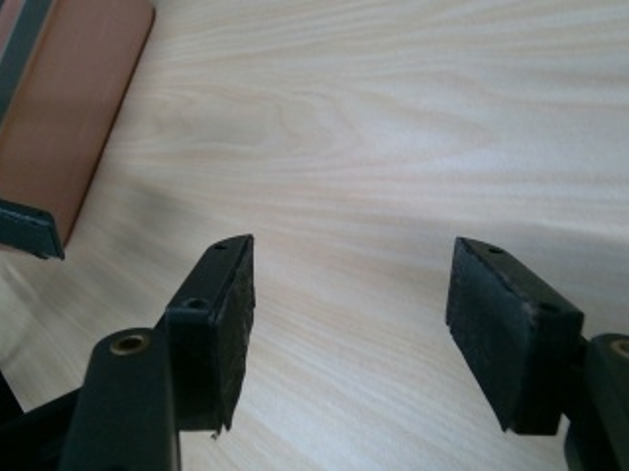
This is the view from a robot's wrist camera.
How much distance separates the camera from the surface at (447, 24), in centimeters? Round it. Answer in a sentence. It's 17 cm away.
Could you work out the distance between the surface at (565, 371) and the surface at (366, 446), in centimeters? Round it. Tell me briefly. Straight line: 10 cm.
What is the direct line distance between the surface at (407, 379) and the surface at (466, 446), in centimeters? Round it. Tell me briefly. About 3 cm.
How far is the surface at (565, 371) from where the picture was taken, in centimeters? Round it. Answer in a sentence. It's roughly 7 cm from the lens.
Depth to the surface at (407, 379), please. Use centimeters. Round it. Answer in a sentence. It's about 15 cm away.
